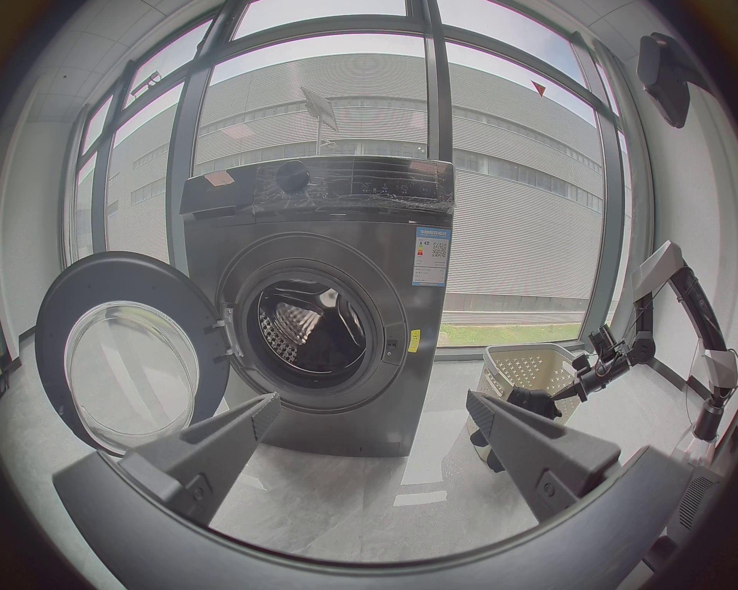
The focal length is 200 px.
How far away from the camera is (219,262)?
0.376 meters

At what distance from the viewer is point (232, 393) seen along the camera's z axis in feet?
1.595

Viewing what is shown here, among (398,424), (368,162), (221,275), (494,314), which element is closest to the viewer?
(368,162)

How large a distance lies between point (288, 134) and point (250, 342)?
104.7 centimetres

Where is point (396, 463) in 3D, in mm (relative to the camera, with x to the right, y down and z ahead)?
(92, 570, 543)

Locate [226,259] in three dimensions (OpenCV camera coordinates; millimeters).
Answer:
(-307, -76, 373)

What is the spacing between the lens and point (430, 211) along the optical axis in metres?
0.335

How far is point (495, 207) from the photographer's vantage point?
2.908 ft

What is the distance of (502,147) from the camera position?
0.781 meters

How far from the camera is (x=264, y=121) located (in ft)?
2.648

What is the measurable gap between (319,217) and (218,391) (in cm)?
47.0

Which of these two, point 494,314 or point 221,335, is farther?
point 494,314

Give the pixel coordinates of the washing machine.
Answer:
(322,307)

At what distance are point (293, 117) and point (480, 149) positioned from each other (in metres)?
0.994

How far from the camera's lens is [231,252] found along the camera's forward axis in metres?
0.368

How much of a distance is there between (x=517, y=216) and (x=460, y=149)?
476mm

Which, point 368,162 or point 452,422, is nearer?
point 368,162

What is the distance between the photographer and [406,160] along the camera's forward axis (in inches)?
12.52
